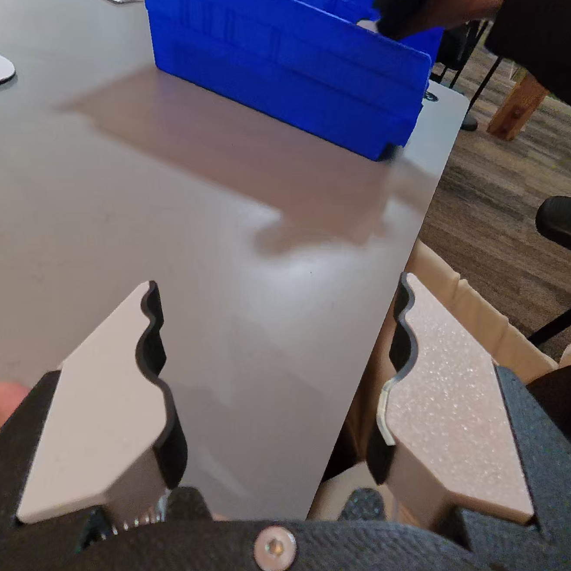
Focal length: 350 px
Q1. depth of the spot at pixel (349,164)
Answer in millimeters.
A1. About 371 millimeters.

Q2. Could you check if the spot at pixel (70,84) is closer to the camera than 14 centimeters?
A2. No.

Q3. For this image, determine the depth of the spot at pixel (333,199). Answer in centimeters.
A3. About 32.5 centimeters.

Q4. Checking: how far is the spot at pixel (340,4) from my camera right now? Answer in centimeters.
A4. About 46.9 centimeters.

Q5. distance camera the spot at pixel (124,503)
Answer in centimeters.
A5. About 5.9 centimeters.

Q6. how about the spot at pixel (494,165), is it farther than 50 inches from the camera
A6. Yes.

